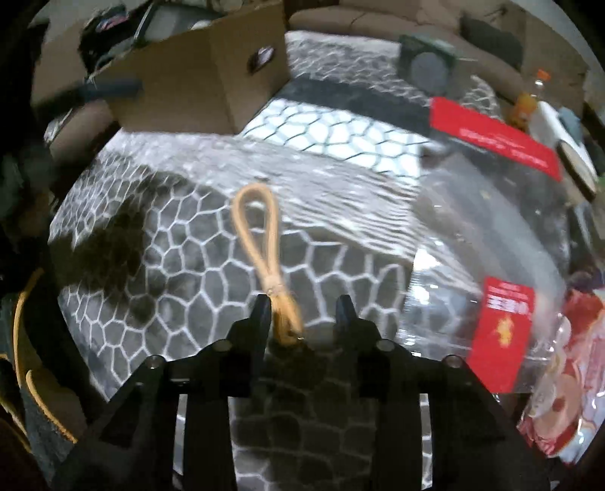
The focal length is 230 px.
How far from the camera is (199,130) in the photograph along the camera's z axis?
0.277 meters

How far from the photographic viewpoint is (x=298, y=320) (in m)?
0.164

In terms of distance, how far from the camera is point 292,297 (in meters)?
0.174

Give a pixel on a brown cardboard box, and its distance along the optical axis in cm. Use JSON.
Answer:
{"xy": [197, 75], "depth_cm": 18.9}

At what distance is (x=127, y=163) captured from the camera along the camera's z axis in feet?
0.907

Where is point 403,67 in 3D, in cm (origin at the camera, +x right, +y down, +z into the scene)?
(18.2, -31.4, 29.6)

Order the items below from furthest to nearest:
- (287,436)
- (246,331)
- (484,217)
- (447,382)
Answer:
(484,217)
(287,436)
(246,331)
(447,382)

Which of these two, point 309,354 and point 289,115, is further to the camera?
point 289,115

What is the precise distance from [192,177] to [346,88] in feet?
0.888

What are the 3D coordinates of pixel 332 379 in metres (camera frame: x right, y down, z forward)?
(0.023, 0.096, 0.146)

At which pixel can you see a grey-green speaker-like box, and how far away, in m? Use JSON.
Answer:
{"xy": [429, 62], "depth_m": 0.243}

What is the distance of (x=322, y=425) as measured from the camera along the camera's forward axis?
130mm

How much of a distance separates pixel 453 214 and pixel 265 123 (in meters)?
0.247

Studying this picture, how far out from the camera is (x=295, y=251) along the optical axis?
19.0cm

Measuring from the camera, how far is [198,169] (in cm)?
24.9

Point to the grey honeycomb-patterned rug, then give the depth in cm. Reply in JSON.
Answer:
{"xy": [182, 264], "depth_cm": 19.5}

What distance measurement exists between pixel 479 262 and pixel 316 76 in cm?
37.9

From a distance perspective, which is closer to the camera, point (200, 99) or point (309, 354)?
point (309, 354)

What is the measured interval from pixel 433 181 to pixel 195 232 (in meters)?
0.230

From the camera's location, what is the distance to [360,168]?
229mm
